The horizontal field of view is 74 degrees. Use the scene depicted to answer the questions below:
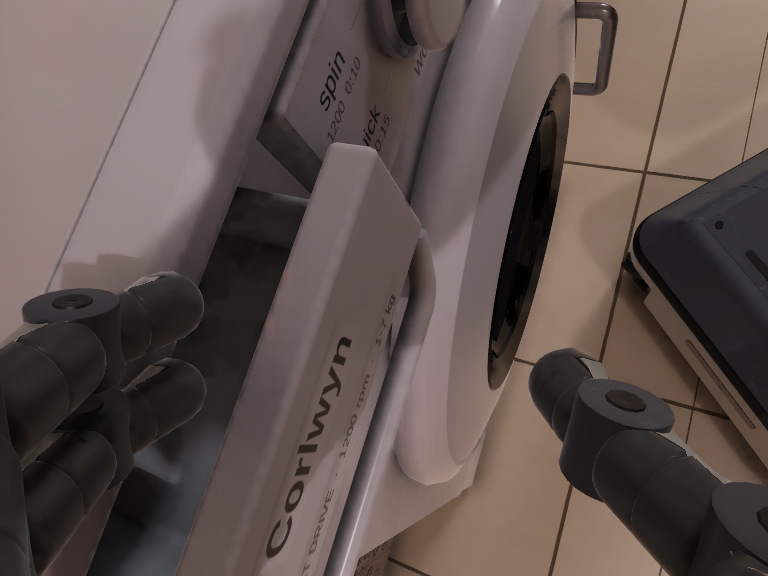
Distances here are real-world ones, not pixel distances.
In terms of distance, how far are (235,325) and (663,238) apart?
2.103 feet

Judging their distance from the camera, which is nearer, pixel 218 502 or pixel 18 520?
pixel 18 520

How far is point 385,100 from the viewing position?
0.748 feet

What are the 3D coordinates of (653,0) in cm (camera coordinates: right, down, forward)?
(54.6, -58.2, 103.5)

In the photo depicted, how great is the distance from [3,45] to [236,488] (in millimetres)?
177

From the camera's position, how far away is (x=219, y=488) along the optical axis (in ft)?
0.450

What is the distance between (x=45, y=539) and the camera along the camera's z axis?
0.267ft

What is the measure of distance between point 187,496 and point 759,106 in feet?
3.640

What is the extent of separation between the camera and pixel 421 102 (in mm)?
276

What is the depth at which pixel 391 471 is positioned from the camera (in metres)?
0.387

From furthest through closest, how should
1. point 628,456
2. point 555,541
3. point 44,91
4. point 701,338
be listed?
point 555,541
point 701,338
point 44,91
point 628,456

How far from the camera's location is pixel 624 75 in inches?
39.81

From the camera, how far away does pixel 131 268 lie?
0.138 meters

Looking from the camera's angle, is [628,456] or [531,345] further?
[531,345]

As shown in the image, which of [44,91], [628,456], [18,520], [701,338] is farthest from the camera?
[701,338]

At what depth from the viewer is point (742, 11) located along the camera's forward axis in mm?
974

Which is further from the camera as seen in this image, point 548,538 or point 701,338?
point 548,538

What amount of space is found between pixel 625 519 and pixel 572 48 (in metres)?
0.486

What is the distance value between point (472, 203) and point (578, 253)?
0.719 metres

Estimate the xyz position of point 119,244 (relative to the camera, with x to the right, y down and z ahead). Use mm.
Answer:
(-73, -12, 142)

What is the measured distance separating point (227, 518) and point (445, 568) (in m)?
0.860

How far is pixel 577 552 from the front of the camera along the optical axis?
820 mm

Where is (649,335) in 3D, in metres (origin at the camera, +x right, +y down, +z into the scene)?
(0.453, 0.081, 0.873)
